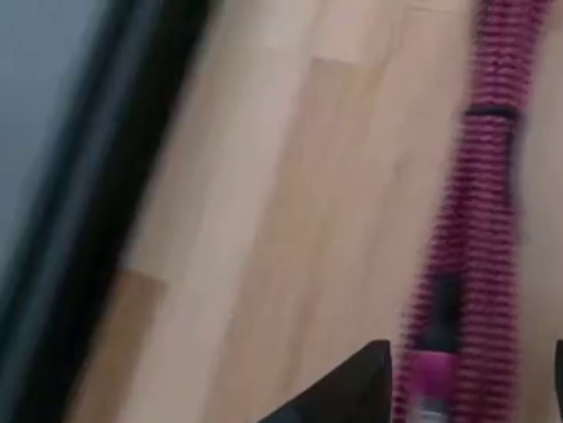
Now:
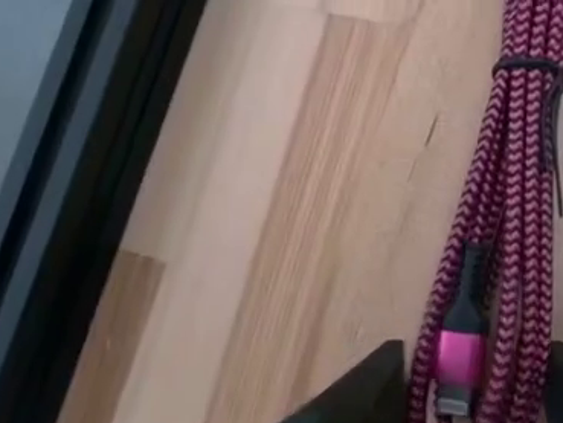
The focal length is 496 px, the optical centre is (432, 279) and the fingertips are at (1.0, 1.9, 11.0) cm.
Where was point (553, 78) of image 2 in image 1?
[515, 123]
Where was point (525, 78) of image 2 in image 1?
[491, 124]
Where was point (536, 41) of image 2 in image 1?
[500, 91]
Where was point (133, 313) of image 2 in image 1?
[137, 328]
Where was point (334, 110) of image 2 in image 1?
[317, 144]
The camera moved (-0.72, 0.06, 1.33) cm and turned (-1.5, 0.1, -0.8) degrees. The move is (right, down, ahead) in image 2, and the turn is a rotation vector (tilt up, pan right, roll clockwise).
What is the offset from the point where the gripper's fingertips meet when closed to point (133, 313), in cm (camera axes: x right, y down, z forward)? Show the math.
In image 1: (137, 328)
Lens distortion: small
Without the rotation = (137, 328) rotated by (1.5, -0.1, 0.8) degrees = (136, 311)
Disparity in x = 136 − 133 = 3 px, too small to triangulate
Depth by eye ≈ 12.5 cm
Right of the camera = (x − centre x) × depth ÷ focal length = (133 − 432) × 12.5 ÷ 496 = -7.5 cm
Down from the camera = (y − centre y) × depth ÷ focal length = (313 − 279) × 12.5 ÷ 496 = 0.9 cm
From the fingertips = (right, down, depth) − fingertips = (-7.5, 0.9, 12.5) − (1.0, 1.9, 11.0) = (-8.5, -1.0, 1.5) cm
Between the fingers? no
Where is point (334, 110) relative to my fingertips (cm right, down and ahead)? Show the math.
In image 1: (317, 144)
Lens distortion: small
Without the rotation = (317, 144) rotated by (1.5, -0.1, 0.8) degrees = (317, 128)
Disparity in y = 128 − 110 = 18 px
Pixels from centre = 128 − 279 = -151 px
Depth = (focal length × move down − pixels from centre × move ahead) ÷ disparity = (496 × 0.06 − (-151) × 1.33) ÷ 18 = (29.76 − (-200.83)) ÷ 18 = 230.59 ÷ 18 = 12.8 cm
Right of the camera = (x − centre x) × depth ÷ focal length = (334 − 432) × 12.8 ÷ 496 = -2.5 cm
Down from the camera = (y − centre y) × depth ÷ focal length = (110 − 279) × 12.8 ÷ 496 = -4.4 cm
From the fingertips = (right, down, depth) − fingertips = (-2.5, -4.4, 12.8) − (1.0, 1.9, 11.0) = (-3.5, -6.3, 1.8) cm
Between the fingers? no
